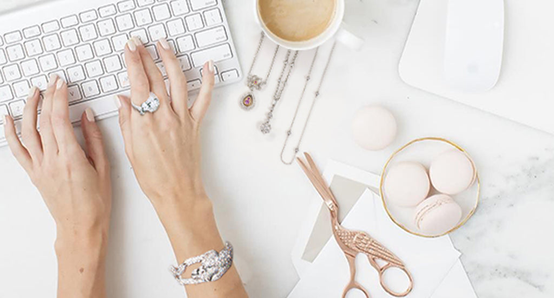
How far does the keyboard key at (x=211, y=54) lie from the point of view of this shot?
~77.5 centimetres
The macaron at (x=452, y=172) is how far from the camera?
~77.7 centimetres
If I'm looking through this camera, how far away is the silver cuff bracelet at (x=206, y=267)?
~78.6 centimetres
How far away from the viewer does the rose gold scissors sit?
~81.0 centimetres
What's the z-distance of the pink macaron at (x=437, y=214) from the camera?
~77.3 centimetres
